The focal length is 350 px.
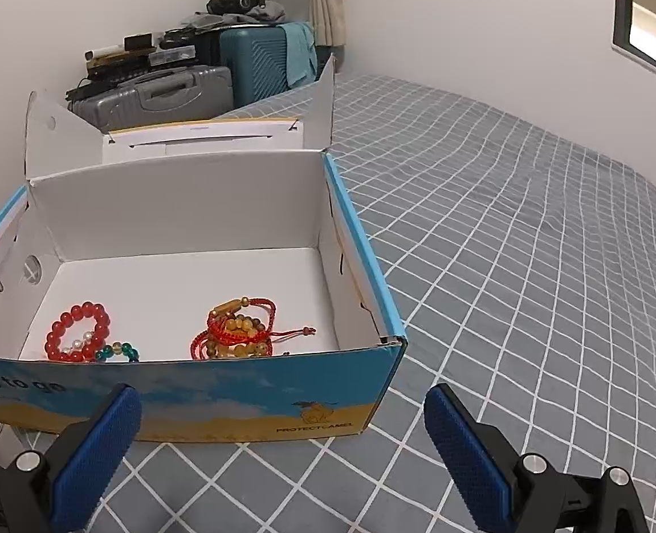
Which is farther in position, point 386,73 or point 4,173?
point 386,73

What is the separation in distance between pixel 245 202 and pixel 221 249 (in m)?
0.067

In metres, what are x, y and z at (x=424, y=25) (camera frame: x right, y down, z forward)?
(0.356, -0.824, 0.968)

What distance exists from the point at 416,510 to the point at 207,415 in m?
0.159

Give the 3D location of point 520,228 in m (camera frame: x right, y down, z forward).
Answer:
(0.330, -0.069, 0.533)

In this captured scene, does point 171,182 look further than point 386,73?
No

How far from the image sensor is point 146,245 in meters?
0.361

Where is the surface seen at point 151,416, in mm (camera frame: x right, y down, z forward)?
(-108, 93, 183)

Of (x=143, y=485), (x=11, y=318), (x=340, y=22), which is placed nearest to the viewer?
(x=143, y=485)

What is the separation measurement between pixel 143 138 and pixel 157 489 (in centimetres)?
51.9

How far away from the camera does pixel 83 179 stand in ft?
0.960

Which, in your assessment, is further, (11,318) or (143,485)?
(11,318)

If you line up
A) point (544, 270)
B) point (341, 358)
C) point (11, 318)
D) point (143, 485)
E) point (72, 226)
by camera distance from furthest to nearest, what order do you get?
point (544, 270) → point (72, 226) → point (11, 318) → point (143, 485) → point (341, 358)

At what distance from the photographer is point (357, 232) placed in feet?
0.780

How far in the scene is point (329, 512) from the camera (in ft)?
0.634

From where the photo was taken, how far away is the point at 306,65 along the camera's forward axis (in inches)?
43.30

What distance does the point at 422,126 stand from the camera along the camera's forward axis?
2.842 ft

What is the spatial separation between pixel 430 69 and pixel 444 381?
1129mm

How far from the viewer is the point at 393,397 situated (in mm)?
268

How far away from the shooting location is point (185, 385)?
16.1cm

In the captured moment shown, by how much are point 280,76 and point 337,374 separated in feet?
3.643

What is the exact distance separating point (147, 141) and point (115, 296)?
312mm

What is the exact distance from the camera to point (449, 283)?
389 millimetres
